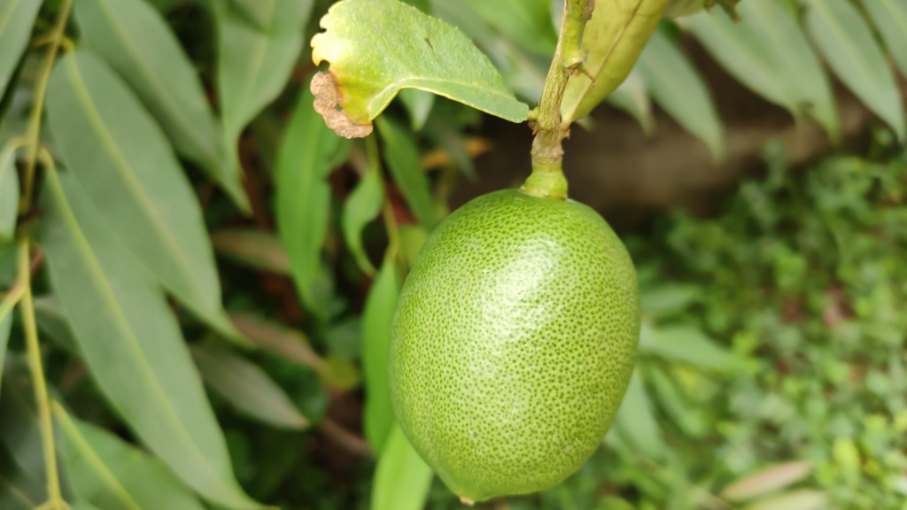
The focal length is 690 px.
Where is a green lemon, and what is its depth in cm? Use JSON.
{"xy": [513, 342], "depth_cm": 14.0}
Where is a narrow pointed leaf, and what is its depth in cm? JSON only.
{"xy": [135, 181], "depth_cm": 20.6}
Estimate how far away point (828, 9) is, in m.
0.250
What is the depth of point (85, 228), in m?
0.209
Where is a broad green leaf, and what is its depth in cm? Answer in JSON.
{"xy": [133, 343], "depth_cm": 20.6}
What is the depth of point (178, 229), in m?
0.209
